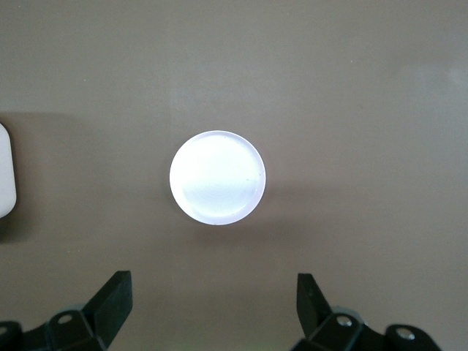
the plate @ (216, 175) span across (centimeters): 18.5
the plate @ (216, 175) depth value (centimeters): 56.4
